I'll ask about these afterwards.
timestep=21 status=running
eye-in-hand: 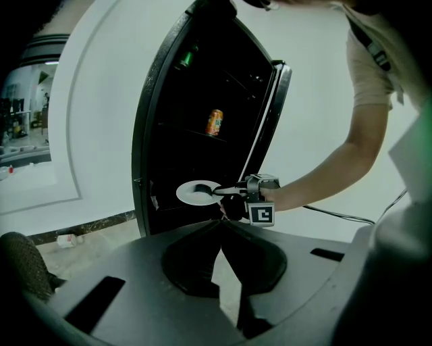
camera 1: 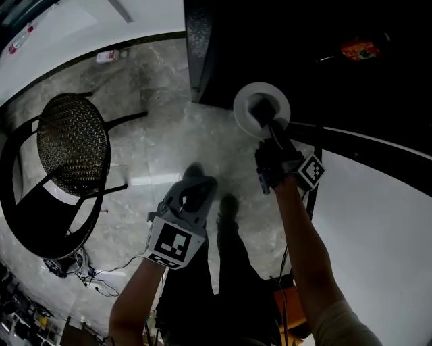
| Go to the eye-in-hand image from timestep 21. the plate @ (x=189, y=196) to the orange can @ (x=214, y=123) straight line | 31.4 centimeters. |
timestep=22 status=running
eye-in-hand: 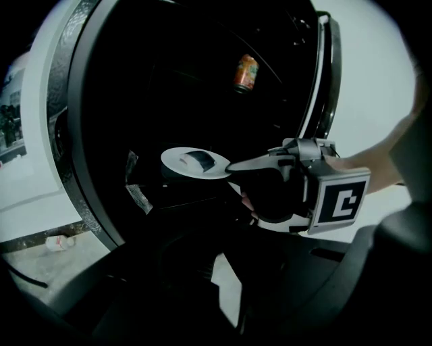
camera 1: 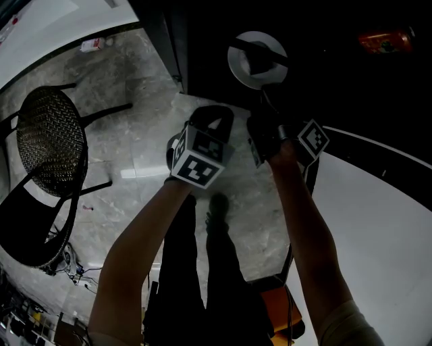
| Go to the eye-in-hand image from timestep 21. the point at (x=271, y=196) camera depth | 22.7 centimeters. |
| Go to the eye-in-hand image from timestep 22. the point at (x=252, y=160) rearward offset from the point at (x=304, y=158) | 4.8 centimeters. |
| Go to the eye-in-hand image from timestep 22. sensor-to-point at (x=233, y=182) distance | 16.4 centimeters. |
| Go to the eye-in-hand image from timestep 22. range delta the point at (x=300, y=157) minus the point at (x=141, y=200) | -3.7 centimeters. |
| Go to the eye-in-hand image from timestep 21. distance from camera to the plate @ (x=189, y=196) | 28.6 centimeters. |
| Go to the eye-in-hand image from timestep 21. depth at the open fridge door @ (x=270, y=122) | 31.7 centimeters. |
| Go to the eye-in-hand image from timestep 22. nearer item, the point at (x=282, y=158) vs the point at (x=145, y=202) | The point at (x=282, y=158). |
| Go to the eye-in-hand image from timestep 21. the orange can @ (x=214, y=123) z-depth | 41.1 centimeters. |
